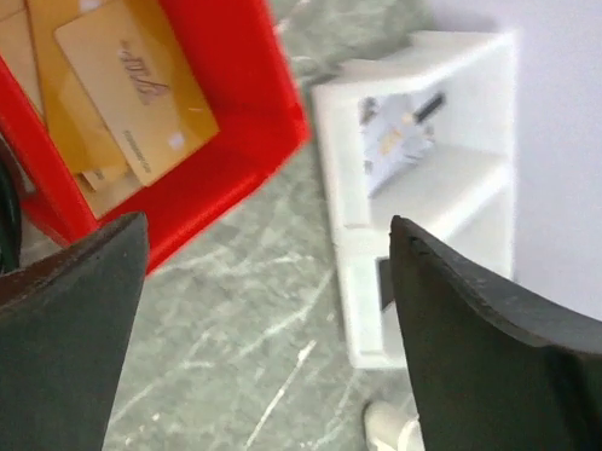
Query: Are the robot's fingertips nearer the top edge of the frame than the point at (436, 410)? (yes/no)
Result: Yes.
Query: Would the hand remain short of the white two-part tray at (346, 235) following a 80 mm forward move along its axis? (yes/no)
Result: yes
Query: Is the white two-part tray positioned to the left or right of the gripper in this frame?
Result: Pretty sure it's right.
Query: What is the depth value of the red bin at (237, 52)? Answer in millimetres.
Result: It's about 247 mm away.
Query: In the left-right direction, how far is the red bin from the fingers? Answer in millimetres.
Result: Maybe 19 mm left.
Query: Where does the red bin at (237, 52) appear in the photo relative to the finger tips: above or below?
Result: In the photo, the red bin at (237, 52) is above the finger tips.
